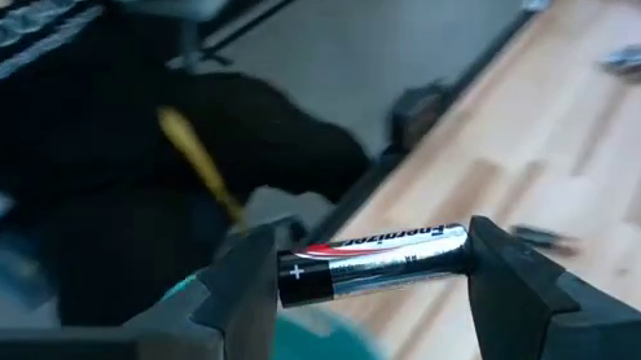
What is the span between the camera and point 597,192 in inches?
14.81

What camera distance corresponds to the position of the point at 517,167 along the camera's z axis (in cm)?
40.3

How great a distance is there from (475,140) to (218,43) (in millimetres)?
2056

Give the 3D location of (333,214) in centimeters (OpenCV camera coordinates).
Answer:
(1.2, 3.2, 39.1)

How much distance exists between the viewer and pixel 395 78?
6.169ft

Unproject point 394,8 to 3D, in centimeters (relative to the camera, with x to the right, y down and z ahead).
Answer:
(40.5, -94.3, 229.8)

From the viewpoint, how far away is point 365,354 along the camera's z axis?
23.9 centimetres

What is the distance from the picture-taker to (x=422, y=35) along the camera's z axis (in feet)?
6.70

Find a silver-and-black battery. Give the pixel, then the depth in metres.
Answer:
(373, 259), 0.103 metres

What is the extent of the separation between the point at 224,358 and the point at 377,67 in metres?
1.97

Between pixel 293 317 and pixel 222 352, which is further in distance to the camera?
pixel 293 317

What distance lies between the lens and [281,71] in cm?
200.6

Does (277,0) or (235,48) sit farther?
(277,0)

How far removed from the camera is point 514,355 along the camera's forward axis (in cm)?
7.2

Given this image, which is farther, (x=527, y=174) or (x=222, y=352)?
(x=527, y=174)

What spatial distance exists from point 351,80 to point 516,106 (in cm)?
149.6

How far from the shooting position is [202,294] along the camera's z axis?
0.223 feet

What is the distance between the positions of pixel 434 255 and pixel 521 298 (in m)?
0.03
